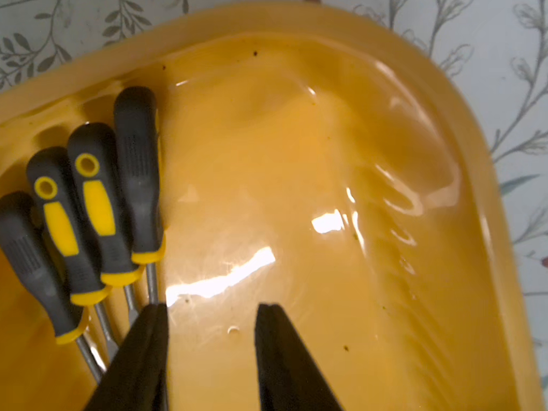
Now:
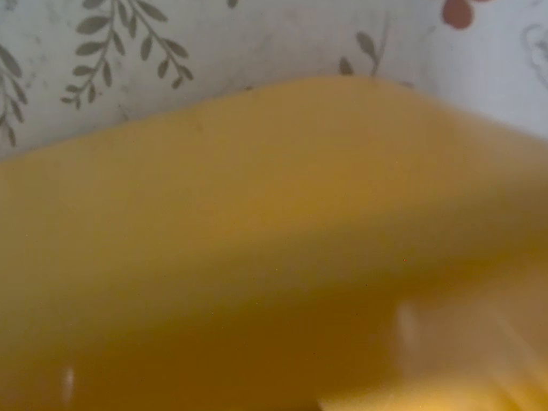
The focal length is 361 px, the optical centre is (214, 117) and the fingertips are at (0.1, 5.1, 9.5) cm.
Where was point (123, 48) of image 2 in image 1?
[128, 42]
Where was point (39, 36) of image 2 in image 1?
[83, 40]
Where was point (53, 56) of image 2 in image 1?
[90, 50]
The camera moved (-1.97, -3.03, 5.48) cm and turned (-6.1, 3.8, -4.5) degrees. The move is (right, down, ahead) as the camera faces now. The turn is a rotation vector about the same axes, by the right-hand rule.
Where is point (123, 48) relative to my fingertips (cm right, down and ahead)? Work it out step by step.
In image 1: (128, 42)
Lens distortion: small, but non-square pixels can throw off triangulation
Depth by eye ≈ 7.7 cm
Right of the camera = (x − centre x) × depth / focal length = (123 − 214) × 7.7 / 361 = -1.9 cm
Down from the camera = (y − centre y) × depth / focal length = (48 − 117) × 7.7 / 361 = -1.5 cm
Offset = (right, down, depth) − fingertips = (-1.9, -1.5, 7.7) − (0.1, 5.1, 9.5) = (-2.0, -6.6, -1.8) cm
Would closing now pinch that exact spot? no
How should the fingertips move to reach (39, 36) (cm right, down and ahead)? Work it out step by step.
In image 1: (83, 40)
Lens distortion: small, but non-square pixels can throw off triangulation
Depth by eye ≈ 7.6 cm
Right of the camera = (x − centre x) × depth / focal length = (39 − 214) × 7.6 / 361 = -3.7 cm
Down from the camera = (y − centre y) × depth / focal length = (36 − 117) × 7.6 / 361 = -1.7 cm
Offset = (right, down, depth) − fingertips = (-3.7, -1.7, 7.6) − (0.1, 5.1, 9.5) = (-3.8, -6.8, -1.9) cm
Would closing now pinch that exact spot? no
